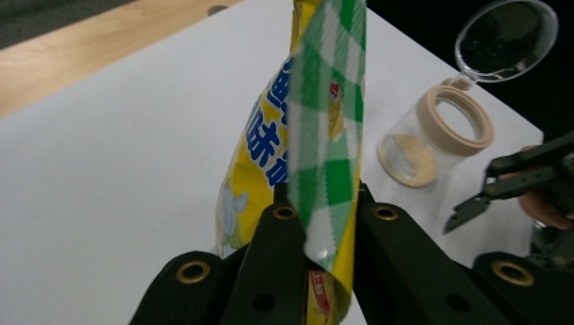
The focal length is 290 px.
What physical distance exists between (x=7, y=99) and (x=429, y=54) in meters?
0.58

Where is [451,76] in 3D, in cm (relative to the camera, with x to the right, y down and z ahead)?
(28.3, -14.9, 50.3)

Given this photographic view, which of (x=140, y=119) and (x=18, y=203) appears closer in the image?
(x=18, y=203)

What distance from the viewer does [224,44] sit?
1.224 feet

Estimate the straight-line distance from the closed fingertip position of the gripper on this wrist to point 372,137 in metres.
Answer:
0.28

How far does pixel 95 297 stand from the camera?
0.674 ft

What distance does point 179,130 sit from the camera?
293 mm

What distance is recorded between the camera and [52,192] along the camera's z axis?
0.752 feet

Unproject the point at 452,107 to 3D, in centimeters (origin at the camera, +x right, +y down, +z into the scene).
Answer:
(18.0, -6.0, 31.7)

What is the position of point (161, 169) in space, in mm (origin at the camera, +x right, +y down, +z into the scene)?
(-114, 7, 267)

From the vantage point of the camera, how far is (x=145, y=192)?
252 mm

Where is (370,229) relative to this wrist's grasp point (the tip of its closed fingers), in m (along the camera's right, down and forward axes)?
(0.010, 0.014, -0.042)

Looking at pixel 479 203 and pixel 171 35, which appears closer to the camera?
pixel 479 203

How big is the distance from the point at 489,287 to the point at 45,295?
0.837 ft

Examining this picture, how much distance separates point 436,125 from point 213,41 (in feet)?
0.92

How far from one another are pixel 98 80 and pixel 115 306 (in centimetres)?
21.4

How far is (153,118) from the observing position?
0.29m

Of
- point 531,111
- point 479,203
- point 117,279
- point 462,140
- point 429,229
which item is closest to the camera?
point 117,279

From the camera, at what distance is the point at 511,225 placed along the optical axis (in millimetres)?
374

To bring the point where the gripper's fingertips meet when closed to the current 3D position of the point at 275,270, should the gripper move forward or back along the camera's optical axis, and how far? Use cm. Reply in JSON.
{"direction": "back", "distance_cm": 5.4}

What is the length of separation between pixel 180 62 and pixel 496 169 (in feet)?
1.09

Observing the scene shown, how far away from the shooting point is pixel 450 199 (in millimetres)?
363

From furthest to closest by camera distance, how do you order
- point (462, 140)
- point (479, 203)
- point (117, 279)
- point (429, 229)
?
1. point (429, 229)
2. point (462, 140)
3. point (479, 203)
4. point (117, 279)

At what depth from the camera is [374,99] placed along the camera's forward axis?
1.349 ft

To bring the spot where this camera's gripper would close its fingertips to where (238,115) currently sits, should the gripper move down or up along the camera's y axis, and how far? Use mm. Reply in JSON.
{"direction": "up", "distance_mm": 54}

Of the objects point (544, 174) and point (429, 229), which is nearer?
point (544, 174)

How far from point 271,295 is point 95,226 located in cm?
23.0
